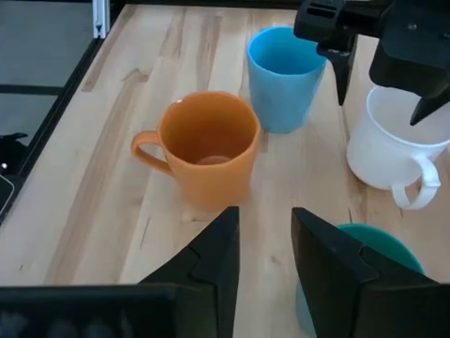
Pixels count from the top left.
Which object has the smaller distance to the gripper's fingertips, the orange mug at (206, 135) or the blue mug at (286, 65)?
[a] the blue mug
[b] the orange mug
b
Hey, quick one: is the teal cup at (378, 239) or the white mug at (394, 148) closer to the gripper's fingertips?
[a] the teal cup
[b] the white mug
a
